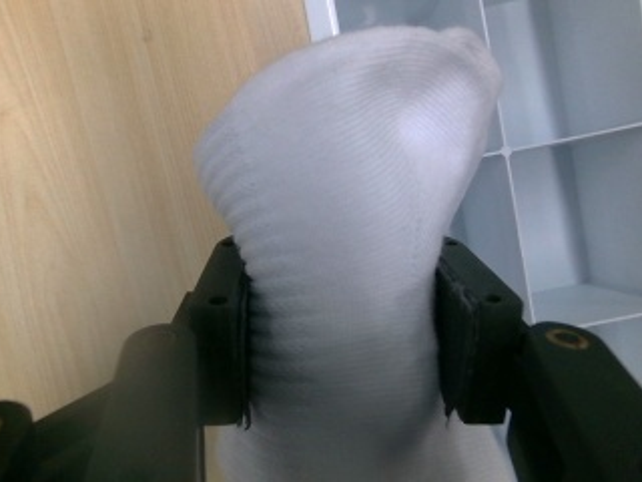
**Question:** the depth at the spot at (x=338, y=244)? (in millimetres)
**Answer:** Around 81 millimetres.

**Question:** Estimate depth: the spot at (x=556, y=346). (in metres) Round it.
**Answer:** Around 0.07 metres.

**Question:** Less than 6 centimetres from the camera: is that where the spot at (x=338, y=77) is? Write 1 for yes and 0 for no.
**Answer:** 0

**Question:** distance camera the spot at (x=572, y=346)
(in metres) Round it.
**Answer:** Around 0.07 metres.

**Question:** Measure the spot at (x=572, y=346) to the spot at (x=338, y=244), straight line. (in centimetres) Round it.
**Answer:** Around 4 centimetres.

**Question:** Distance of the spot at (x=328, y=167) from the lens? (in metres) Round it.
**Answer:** Around 0.08 metres.

